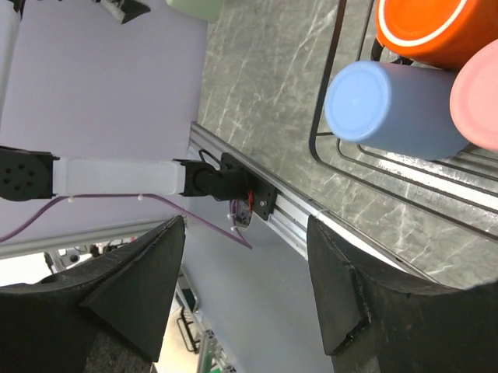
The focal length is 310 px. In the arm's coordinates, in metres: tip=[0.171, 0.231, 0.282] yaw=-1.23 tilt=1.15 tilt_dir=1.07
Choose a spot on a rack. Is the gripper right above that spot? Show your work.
Rack: at (462, 184)
Spot straight below the gripper: (482, 185)
Error right in the picture ~ -0.017 m
Error up in the picture ~ -0.001 m
Picture right, in the arm's axes = (cos(yaw), sin(yaw)) = (cos(-1.23), sin(-1.23)) = (0.334, -0.942)
Picture up, in the arm's axes = (-sin(yaw), cos(yaw)) = (0.942, 0.334)
Move = error right * picture right + error up * picture up = -0.017 * (0.334, -0.942) + (-0.001) * (0.942, 0.334) = (-0.007, 0.016) m
Target = tip + move = (0.171, 0.231) + (-0.007, 0.016) = (0.164, 0.247) m
Length of the move = sqrt((-0.007)**2 + 0.016**2) = 0.017 m
Lined up (within 0.02 m)? 0.017 < 0.02, so yes
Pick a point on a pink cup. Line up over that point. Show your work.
Pink cup: at (475, 91)
Spot straight below the gripper: (482, 185)
Error right in the picture ~ 0.047 m (measured in the arm's xy plane; from this camera angle, the point appears left of the landing spot)
Error up in the picture ~ 0.067 m
Picture right, in the arm's axes = (cos(yaw), sin(yaw)) = (cos(-1.23), sin(-1.23)) = (0.334, -0.942)
Picture up, in the arm's axes = (-sin(yaw), cos(yaw)) = (0.942, 0.334)
Move = error right * picture right + error up * picture up = 0.047 * (0.334, -0.942) + 0.067 * (0.942, 0.334) = (0.079, -0.022) m
Target = tip + move = (0.171, 0.231) + (0.079, -0.022) = (0.250, 0.209) m
Length of the move = sqrt(0.079**2 + (-0.022)**2) = 0.082 m
Lined up already (within 0.02 m)? 0.082 >= 0.02, so no
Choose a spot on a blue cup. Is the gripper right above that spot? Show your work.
Blue cup: at (386, 106)
Spot straight below the gripper: (482, 185)
Error right in the picture ~ -0.006 m
Error up in the picture ~ 0.065 m
Picture right, in the arm's axes = (cos(yaw), sin(yaw)) = (cos(-1.23), sin(-1.23)) = (0.334, -0.942)
Picture up, in the arm's axes = (-sin(yaw), cos(yaw)) = (0.942, 0.334)
Move = error right * picture right + error up * picture up = -0.006 * (0.334, -0.942) + 0.065 * (0.942, 0.334) = (0.059, 0.027) m
Target = tip + move = (0.171, 0.231) + (0.059, 0.027) = (0.230, 0.258) m
Length of the move = sqrt(0.059**2 + 0.027**2) = 0.065 m
Lined up (within 0.02 m)? 0.065 >= 0.02, so no
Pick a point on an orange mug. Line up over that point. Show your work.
Orange mug: at (436, 33)
Spot straight below the gripper: (482, 185)
Error right in the picture ~ 0.003 m
Error up in the picture ~ 0.120 m
Picture right, in the arm's axes = (cos(yaw), sin(yaw)) = (cos(-1.23), sin(-1.23)) = (0.334, -0.942)
Picture up, in the arm's axes = (-sin(yaw), cos(yaw)) = (0.942, 0.334)
Move = error right * picture right + error up * picture up = 0.003 * (0.334, -0.942) + 0.120 * (0.942, 0.334) = (0.114, 0.037) m
Target = tip + move = (0.171, 0.231) + (0.114, 0.037) = (0.285, 0.268) m
Length of the move = sqrt(0.114**2 + 0.037**2) = 0.120 m
Lined up already (within 0.02 m)? 0.120 >= 0.02, so no
